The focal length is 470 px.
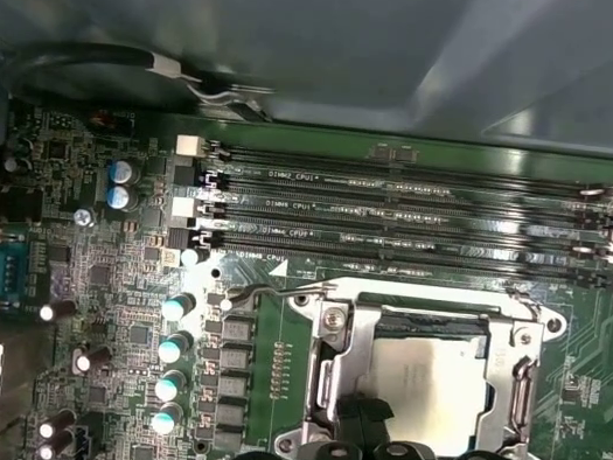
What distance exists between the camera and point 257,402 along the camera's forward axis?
0.17 meters

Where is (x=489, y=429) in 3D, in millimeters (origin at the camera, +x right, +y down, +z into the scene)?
(66, 72, 162)

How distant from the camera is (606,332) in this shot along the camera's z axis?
166mm

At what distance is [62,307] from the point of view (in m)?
0.17

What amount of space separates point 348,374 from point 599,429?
0.325 ft

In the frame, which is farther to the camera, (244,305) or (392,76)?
(244,305)

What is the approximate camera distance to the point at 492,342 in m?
0.16

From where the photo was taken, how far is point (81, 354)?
0.16 m

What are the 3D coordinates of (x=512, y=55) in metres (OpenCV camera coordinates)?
(0.040, -0.034, 0.088)

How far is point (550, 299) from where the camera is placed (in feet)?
0.55

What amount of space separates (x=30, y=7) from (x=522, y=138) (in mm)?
144

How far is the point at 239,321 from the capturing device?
0.17 meters

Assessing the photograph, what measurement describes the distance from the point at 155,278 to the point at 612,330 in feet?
0.56

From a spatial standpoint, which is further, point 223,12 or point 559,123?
point 559,123

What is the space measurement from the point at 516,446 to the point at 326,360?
7.6 centimetres

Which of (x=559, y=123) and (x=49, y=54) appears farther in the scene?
(x=559, y=123)

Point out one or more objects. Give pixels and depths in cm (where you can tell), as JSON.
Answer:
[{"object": "green motherboard", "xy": [132, 340], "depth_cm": 17.3}, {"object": "thin wire lever", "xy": [264, 292]}, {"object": "silvery cpu cover", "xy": [350, 364], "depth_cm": 16.3}]

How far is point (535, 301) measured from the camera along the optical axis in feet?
0.54
